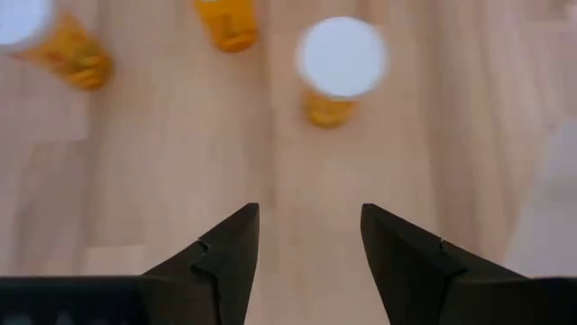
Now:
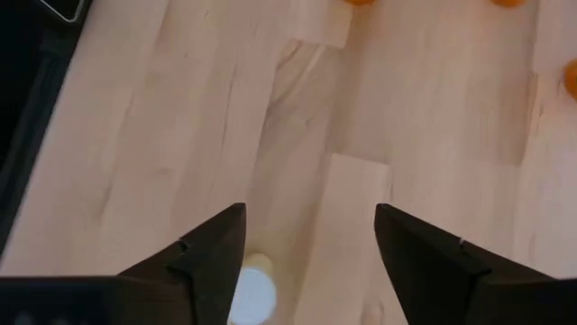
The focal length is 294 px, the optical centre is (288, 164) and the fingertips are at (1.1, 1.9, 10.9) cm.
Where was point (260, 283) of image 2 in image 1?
out of view
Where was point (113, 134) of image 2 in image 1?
out of view
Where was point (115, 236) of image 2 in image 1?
out of view
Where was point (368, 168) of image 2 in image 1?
[124, 251]
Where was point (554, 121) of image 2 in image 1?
[295, 150]
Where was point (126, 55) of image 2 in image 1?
out of view
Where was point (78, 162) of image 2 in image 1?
out of view
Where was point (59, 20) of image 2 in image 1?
out of view
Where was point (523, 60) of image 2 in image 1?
[261, 95]
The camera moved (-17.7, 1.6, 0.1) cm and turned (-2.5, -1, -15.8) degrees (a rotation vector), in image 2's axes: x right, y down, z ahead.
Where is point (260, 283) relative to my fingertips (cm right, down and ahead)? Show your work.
Match in image 1: out of view, so can't triangulate
Estimated depth ≈ 13.3 cm
Right of the camera = (x - centre x) · depth / focal length = (260 - 288) · 13.3 / 294 = -1.3 cm
Down from the camera = (y - centre y) · depth / focal length = (283 - 164) · 13.3 / 294 = 5.4 cm
From the fingertips = (right, down, depth) - fingertips = (-1.3, 5.4, 13.3) - (1.1, 1.9, 10.9) = (-2.4, 3.5, 2.4) cm
Is that point where the fingertips would close? no
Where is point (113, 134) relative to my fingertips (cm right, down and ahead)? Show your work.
Match in image 1: out of view, so can't triangulate
Estimated depth ≈ 20.5 cm
Right of the camera ≈ -12.4 cm
Down from the camera ≈ -2.1 cm
From the fingertips = (right, down, depth) - fingertips = (-12.4, -2.1, 20.5) - (1.1, 1.9, 10.9) = (-13.5, -4.0, 9.6) cm
Is that point where the fingertips would close? no
